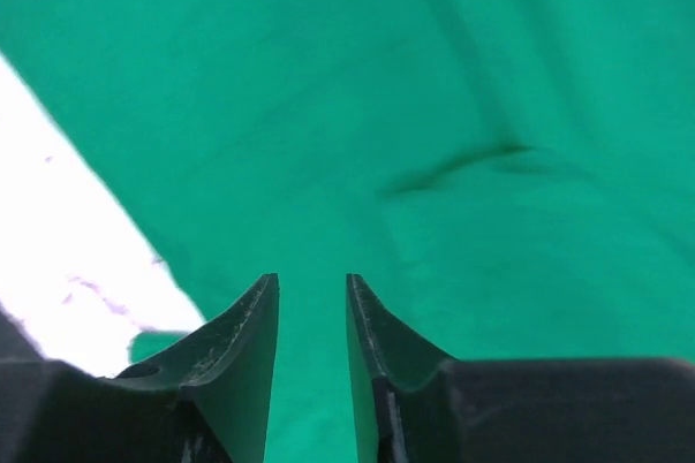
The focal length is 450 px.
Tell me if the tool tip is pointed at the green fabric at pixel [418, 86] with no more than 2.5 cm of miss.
no

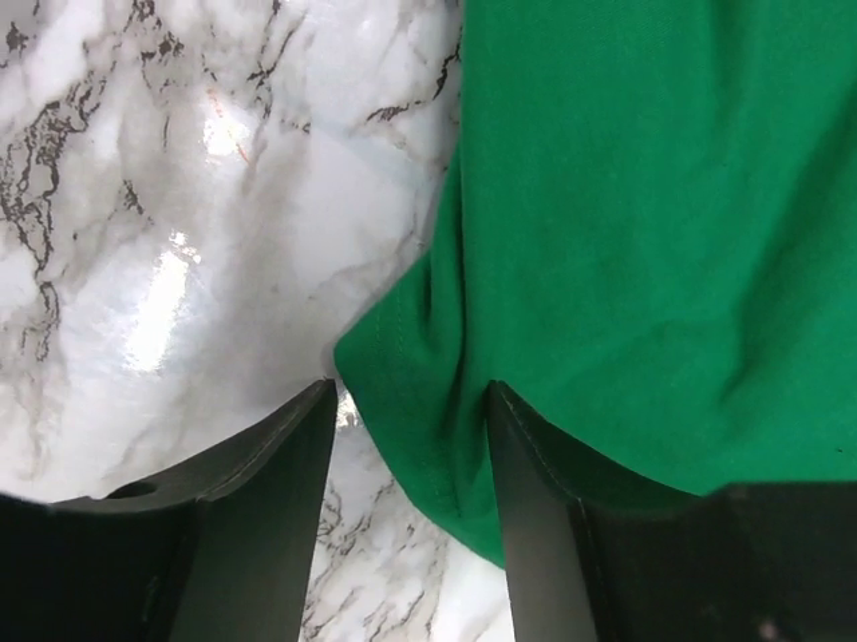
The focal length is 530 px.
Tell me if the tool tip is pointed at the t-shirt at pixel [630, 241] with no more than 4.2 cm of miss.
no

